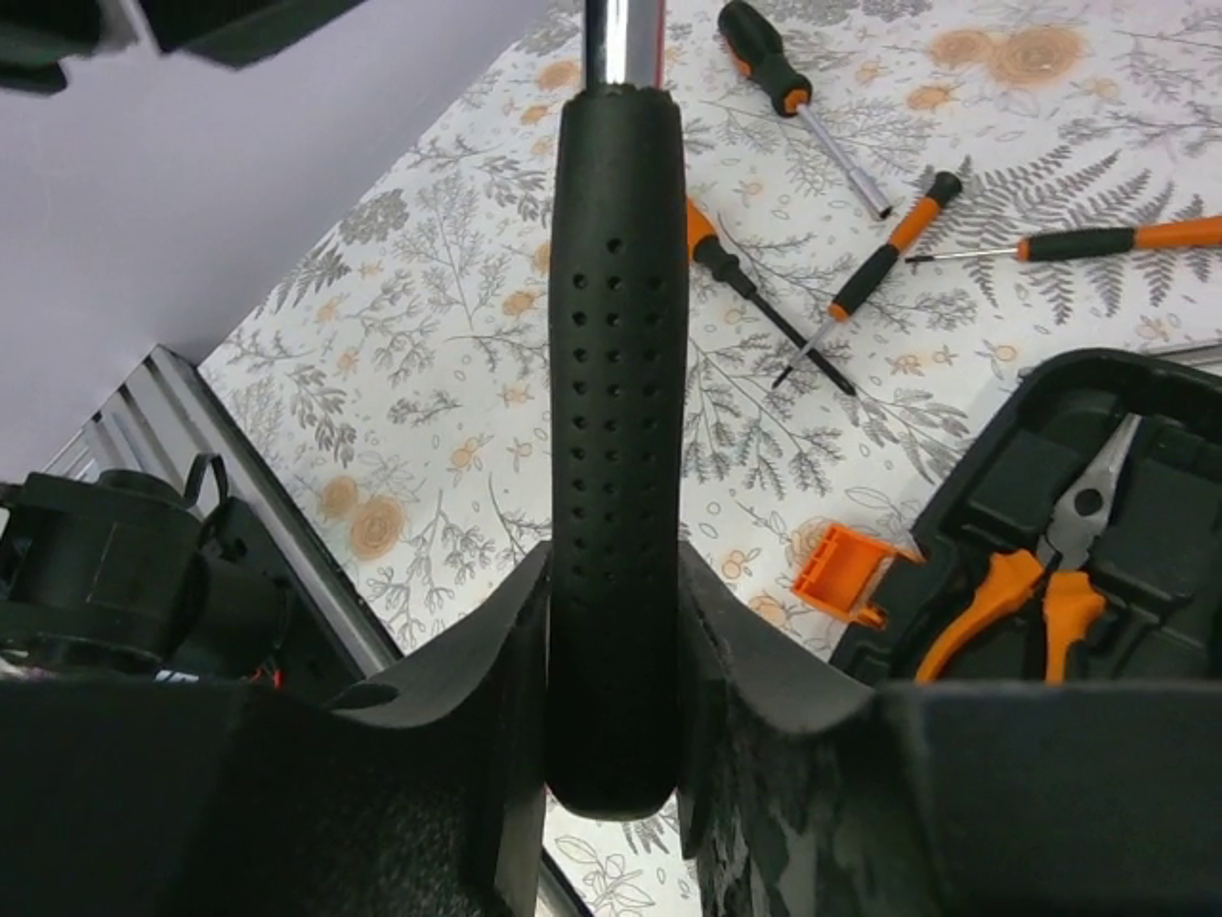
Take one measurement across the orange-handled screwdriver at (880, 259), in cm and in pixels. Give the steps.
True size ≈ 14.1 cm
Edges: (771, 386), (954, 176)
Apparent size = √((954 − 771)² + (386 − 176)²) = 279 px
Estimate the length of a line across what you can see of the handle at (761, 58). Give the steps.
True size ≈ 2.7 cm
Edges: (742, 71), (782, 45)
Apparent size = √((782 − 742)² + (71 − 45)²) = 48 px
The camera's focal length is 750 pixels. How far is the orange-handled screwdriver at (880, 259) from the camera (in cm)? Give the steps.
Distance from the camera = focal length × true size / apparent size = 750 × 14.1 / 279 = 37.9 cm
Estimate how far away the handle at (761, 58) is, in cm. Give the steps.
Distance from the camera = focal length × true size / apparent size = 750 × 2.7 / 48 = 42.2 cm
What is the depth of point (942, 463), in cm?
32.8
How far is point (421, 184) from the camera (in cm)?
55.9
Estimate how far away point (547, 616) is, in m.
0.114
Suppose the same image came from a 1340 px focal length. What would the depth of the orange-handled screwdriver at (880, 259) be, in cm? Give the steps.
Distance from the camera = focal length × true size / apparent size = 1340 × 14.1 / 279 = 67.7 cm
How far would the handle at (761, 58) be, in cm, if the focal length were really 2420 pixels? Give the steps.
Distance from the camera = focal length × true size / apparent size = 2420 × 2.7 / 48 = 136.1 cm
